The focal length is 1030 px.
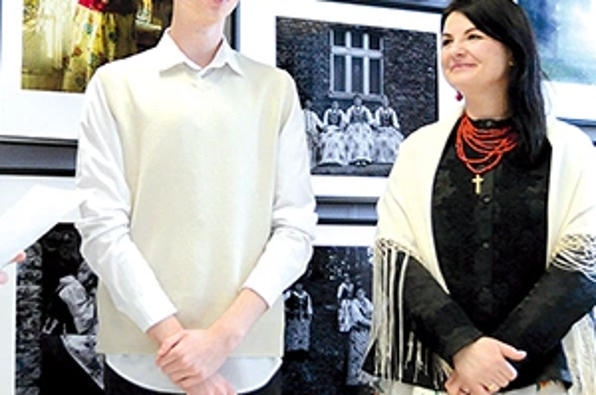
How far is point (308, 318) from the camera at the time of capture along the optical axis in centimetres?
261

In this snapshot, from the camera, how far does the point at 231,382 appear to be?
196 cm

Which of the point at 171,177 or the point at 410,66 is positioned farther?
the point at 410,66

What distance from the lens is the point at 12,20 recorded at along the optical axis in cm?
225

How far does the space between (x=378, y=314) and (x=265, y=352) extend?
0.30 meters

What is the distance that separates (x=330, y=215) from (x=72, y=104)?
29.0 inches

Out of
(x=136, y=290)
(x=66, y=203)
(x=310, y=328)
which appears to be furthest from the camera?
(x=310, y=328)

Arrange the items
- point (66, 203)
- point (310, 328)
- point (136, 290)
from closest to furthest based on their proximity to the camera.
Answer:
point (66, 203) → point (136, 290) → point (310, 328)

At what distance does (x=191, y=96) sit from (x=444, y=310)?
0.64m

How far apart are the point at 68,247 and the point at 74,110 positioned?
1.02 feet

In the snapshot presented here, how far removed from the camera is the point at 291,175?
6.90ft

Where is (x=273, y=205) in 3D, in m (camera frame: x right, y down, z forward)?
(-0.05, 0.02, 2.08)

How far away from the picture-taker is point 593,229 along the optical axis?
208 centimetres

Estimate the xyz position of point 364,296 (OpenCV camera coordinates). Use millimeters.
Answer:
(167, 253, 2689)

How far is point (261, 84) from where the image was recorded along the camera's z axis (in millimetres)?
2101

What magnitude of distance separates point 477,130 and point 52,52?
949 mm

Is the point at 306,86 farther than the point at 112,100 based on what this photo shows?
Yes

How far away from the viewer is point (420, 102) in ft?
9.16

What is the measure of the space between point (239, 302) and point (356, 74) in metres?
0.95

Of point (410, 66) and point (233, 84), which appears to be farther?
point (410, 66)

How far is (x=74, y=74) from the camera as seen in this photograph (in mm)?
2314

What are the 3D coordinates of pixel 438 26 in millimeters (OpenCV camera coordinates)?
(376, -463, 2835)

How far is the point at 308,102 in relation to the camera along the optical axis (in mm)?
2619
